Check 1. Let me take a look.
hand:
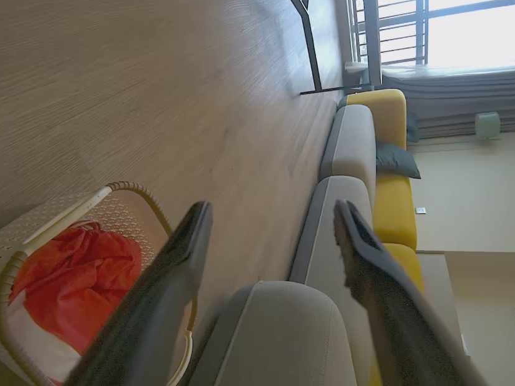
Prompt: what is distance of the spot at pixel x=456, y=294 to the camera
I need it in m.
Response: 2.32 m or so.

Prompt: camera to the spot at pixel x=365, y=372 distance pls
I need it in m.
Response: The depth is 1.17 m.

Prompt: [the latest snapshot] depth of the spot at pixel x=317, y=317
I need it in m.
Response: Somewhere near 0.73 m.

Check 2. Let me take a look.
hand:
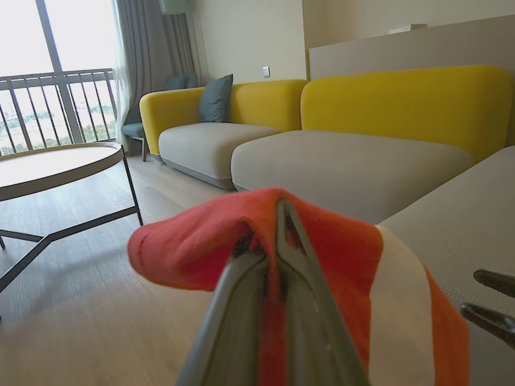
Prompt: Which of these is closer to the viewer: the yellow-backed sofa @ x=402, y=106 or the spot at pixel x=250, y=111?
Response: The yellow-backed sofa @ x=402, y=106, it seems.

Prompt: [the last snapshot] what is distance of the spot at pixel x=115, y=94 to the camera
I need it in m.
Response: 3.35 m, roughly.

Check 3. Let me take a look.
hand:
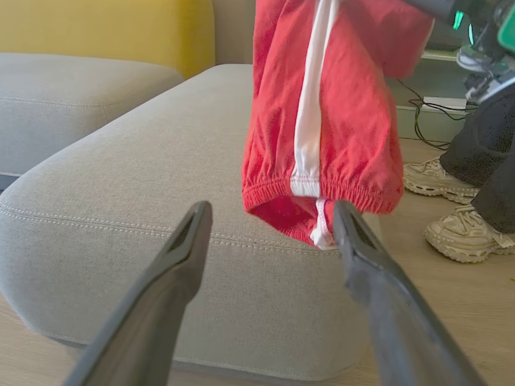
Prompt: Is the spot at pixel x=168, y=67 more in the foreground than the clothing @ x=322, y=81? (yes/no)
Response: no

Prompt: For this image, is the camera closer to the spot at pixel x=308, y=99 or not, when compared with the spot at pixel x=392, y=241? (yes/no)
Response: yes

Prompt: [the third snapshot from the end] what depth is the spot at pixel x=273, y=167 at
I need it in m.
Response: About 1.33 m.

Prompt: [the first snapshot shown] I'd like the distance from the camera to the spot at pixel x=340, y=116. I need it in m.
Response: Depth: 2.56 m.

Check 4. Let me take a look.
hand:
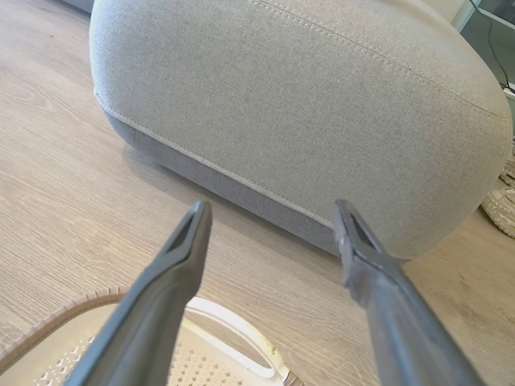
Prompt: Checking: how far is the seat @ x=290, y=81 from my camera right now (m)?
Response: The depth is 0.34 m.

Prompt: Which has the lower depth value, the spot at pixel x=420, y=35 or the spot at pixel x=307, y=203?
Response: The spot at pixel x=420, y=35 is the nearer one.

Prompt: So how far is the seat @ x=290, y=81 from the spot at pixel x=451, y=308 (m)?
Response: Approximately 0.50 m.

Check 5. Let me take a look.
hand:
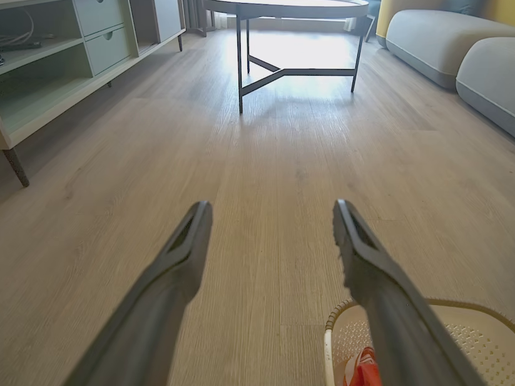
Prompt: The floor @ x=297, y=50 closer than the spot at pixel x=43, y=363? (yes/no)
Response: no

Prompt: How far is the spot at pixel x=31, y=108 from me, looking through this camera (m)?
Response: Maybe 1.04 m.

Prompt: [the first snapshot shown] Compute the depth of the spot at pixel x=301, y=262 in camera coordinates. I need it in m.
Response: Roughly 1.45 m.

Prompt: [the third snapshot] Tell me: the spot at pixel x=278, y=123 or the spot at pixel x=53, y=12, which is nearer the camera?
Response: The spot at pixel x=278, y=123 is nearer the lens.

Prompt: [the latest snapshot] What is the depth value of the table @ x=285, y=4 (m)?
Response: Somewhere near 1.15 m.

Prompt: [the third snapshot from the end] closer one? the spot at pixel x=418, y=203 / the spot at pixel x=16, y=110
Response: The closer one is the spot at pixel x=16, y=110.

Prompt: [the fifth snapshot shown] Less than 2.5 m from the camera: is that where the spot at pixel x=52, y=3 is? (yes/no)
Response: yes

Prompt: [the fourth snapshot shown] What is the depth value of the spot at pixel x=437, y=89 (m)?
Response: That's 0.30 m.

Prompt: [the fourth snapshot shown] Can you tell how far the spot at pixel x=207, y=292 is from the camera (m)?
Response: 0.44 m from the camera.

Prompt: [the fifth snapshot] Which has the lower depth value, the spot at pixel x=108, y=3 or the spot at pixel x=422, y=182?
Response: Looks like the spot at pixel x=422, y=182.

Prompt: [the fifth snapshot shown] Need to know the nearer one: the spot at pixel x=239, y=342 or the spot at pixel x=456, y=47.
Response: the spot at pixel x=239, y=342

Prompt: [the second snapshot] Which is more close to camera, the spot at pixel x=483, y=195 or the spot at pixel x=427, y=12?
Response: The spot at pixel x=483, y=195 is in front.

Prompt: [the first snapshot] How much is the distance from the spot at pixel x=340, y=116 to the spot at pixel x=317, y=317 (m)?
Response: Estimated: 2.14 m.

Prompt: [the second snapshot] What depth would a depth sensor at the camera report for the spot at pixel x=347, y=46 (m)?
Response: It's about 1.92 m away.

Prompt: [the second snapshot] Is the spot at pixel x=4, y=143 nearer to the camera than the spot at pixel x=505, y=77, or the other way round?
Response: Should be the spot at pixel x=505, y=77.

